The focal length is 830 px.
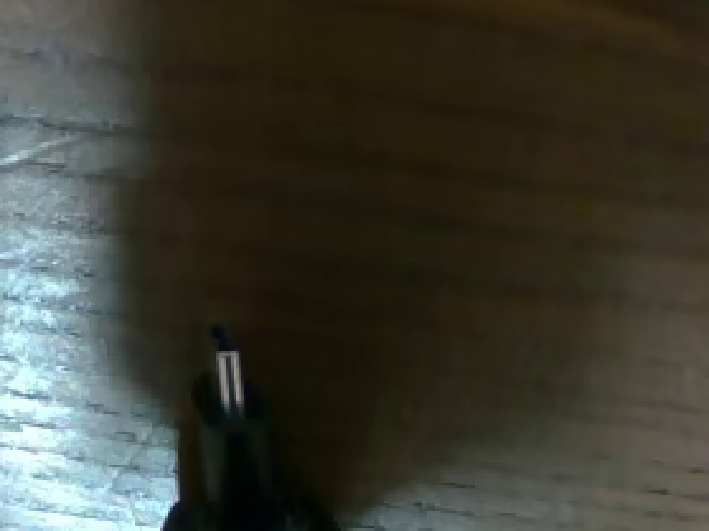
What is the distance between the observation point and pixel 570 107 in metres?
0.08

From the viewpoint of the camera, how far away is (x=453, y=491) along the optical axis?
96mm

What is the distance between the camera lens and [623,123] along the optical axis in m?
0.08

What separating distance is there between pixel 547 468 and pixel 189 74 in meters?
0.06

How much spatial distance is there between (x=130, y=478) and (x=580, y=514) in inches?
2.02

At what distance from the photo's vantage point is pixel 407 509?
0.10 meters

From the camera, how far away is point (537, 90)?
0.08 metres

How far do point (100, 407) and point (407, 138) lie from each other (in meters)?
0.04

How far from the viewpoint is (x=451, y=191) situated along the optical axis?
0.08 metres

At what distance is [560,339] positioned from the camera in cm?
9.0

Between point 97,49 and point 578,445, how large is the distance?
0.07 meters

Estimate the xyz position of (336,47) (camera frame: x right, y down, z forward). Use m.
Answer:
(-0.002, -0.020, 0.077)

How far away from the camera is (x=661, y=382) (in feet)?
0.30

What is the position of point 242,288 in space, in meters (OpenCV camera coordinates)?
(-0.012, 0.002, 0.086)

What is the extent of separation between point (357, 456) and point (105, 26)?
0.174ft

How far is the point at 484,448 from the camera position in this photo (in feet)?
0.31

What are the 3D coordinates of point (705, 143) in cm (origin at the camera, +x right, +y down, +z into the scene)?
(3.2, -1.2, 8.3)

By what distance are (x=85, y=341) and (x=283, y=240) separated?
0.080 ft
